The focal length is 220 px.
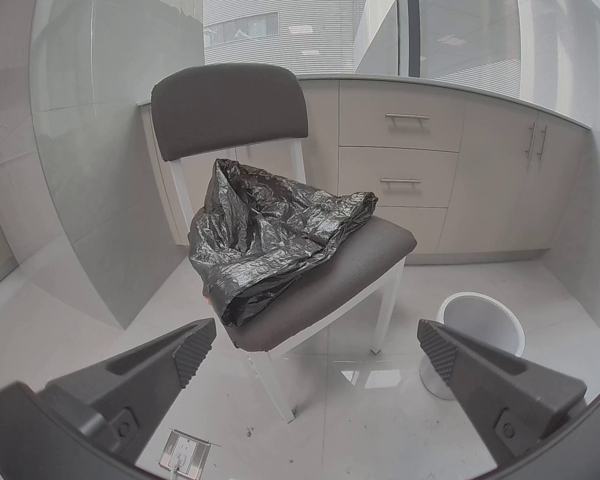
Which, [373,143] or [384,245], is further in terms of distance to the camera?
[373,143]

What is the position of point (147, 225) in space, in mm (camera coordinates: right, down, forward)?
(-660, -49, 828)

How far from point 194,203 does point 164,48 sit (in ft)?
2.47

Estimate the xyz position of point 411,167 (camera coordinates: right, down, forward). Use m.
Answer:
(0.397, -0.252, 0.687)

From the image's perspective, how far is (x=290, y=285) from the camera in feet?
0.96

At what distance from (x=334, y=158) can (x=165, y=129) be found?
527 mm

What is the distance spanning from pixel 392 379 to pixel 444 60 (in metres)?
1.48

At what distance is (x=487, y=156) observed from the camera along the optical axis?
1.996 ft

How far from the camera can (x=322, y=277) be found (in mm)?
308

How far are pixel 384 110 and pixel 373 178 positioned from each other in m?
0.24

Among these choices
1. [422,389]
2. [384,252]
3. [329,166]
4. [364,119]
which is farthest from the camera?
[329,166]

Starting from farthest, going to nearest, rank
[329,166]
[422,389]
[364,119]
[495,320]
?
[329,166] → [364,119] → [422,389] → [495,320]

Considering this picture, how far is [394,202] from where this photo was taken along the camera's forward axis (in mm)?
769

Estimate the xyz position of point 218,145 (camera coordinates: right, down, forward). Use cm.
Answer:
(-19.0, -21.1, 45.2)

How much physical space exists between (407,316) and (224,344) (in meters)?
0.66

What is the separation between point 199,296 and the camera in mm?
892

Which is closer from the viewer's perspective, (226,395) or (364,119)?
(226,395)

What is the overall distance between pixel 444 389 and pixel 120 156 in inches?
50.94

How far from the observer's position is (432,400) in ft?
1.56

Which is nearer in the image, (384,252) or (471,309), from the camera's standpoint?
(384,252)

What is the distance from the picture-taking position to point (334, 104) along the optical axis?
61.1 cm

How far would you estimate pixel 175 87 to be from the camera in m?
0.35

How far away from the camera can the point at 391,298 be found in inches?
19.59
